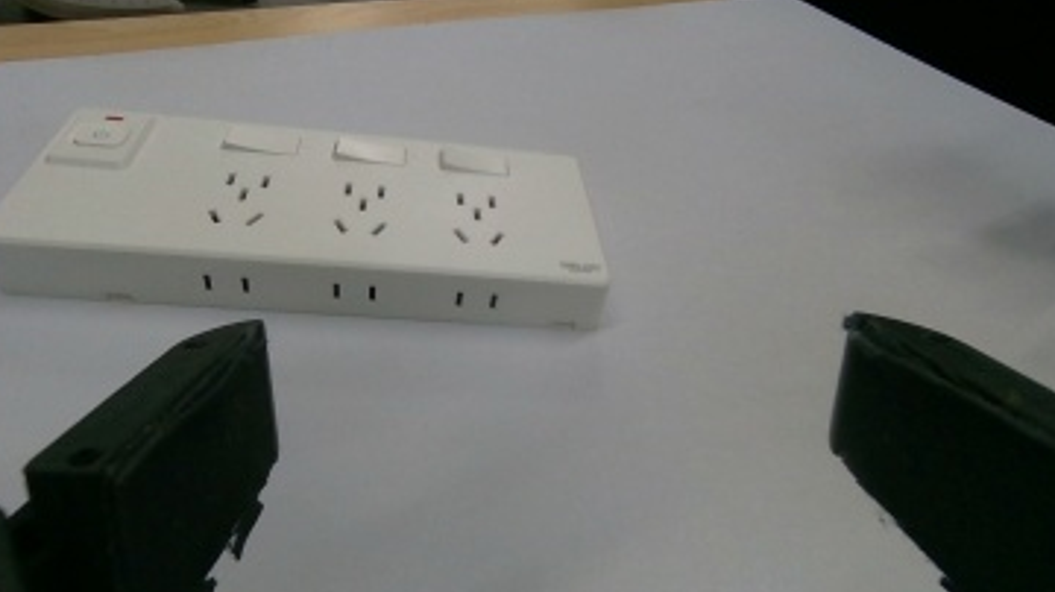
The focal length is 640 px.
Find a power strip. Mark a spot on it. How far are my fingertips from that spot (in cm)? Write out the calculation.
Where the fingertips would meet: pixel (541, 350), depth: about 11.4 cm
Power strip: pixel (183, 212), depth: about 22.6 cm
Ahead = object depth - fingertip depth = 22.6 - 11.4 = 11.2 cm
Right of the fingertips: about -11.8 cm
Down from the fingertips: about -4.2 cm
Straight-line distance = sqrt(ahead^2 + right^2 + down^2) = sqrt(11.2^2 + (-11.8)^2 + (-4.2)^2) = 16.8 cm
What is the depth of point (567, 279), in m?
0.23
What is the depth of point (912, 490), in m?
0.08
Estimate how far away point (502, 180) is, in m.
0.27
